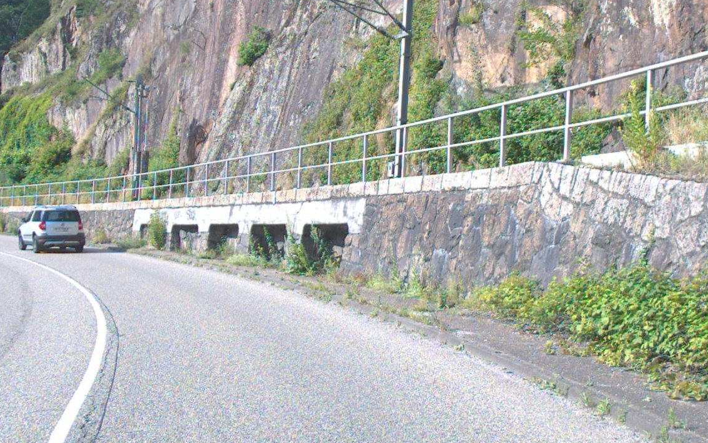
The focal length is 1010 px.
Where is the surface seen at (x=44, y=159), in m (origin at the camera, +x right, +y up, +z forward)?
(-23.38, 4.49, 76.32)

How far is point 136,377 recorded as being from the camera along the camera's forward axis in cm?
1031

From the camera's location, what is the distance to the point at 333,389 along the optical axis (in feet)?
31.4

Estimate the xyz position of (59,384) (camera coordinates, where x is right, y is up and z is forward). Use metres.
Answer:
(-2.89, -1.53, 9.92)

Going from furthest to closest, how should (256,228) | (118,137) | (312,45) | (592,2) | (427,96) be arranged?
(118,137)
(312,45)
(427,96)
(256,228)
(592,2)

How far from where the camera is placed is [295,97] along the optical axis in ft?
159

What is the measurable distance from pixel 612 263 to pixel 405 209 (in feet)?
27.2

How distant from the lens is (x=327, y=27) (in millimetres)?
48191

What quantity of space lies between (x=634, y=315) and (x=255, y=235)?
19.1 m

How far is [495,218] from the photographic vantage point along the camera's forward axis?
16333 mm

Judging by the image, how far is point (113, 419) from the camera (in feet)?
26.6

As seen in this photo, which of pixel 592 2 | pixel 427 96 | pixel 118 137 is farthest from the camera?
pixel 118 137

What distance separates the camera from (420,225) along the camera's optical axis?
755 inches

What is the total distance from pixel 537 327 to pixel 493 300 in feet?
6.00

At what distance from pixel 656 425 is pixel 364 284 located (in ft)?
42.9

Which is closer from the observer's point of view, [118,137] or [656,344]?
[656,344]

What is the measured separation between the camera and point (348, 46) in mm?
44043

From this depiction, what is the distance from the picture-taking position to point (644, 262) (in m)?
11.2

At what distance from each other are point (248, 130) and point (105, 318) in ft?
120

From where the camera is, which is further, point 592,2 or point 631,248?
point 592,2

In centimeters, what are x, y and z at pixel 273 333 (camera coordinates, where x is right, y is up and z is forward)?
(-110, -148, 1396)

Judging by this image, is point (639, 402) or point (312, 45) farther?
point (312, 45)

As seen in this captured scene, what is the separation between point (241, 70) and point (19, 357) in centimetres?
4658
